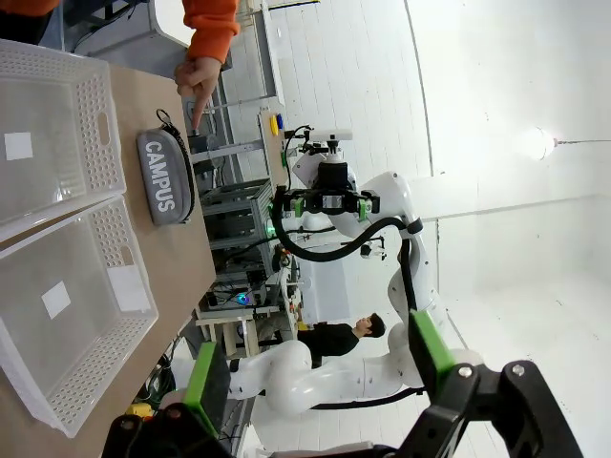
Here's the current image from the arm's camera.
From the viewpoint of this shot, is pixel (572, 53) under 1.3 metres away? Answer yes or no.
no
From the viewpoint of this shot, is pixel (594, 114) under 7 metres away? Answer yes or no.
yes
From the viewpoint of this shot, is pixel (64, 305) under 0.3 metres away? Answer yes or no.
no
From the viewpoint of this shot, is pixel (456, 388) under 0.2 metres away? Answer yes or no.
yes
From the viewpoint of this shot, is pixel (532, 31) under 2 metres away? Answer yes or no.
no
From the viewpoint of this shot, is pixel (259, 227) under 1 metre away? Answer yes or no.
no
